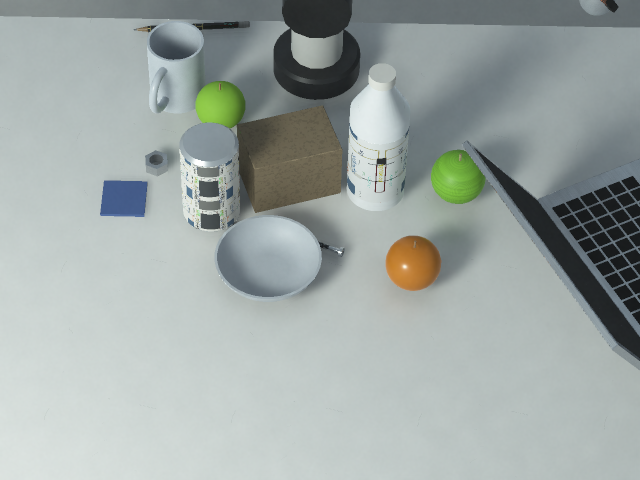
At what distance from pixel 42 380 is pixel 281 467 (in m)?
0.281

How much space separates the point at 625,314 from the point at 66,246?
636 millimetres

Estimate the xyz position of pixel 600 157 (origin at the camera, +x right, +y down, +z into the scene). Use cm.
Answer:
(33.5, -9.8, 232.1)

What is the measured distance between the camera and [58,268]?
2.202 meters

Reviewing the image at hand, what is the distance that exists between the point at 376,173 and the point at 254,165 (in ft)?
0.456

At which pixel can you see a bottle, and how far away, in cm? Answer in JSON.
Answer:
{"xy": [378, 142], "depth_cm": 217.0}

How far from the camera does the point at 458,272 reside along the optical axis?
7.245 ft

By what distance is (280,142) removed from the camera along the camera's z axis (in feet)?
7.291

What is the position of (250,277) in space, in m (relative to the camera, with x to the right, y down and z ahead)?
(-0.078, 0.042, 2.194)

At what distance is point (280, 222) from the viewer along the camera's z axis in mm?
2219

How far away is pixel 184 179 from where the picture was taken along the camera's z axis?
2186mm

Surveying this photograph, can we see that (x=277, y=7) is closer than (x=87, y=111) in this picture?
No

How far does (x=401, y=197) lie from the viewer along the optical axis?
227.2cm

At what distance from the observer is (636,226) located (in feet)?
7.344

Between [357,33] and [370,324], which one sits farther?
[357,33]

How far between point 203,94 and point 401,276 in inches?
13.68

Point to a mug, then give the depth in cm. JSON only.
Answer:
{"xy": [175, 67], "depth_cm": 229.2}

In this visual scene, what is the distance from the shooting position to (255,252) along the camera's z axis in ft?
7.271
